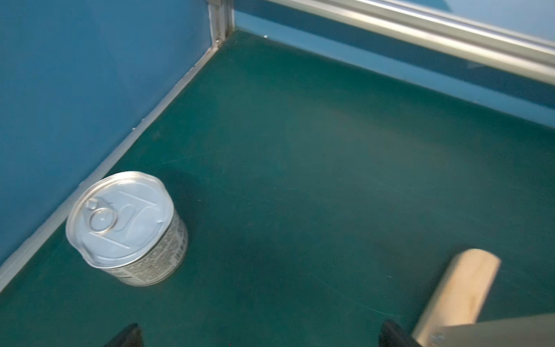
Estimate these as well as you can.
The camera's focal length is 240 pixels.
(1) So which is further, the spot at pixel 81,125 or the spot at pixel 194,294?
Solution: the spot at pixel 81,125
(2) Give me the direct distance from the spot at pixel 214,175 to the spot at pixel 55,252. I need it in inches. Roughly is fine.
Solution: about 6 inches
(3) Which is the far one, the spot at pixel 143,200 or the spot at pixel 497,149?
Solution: the spot at pixel 497,149
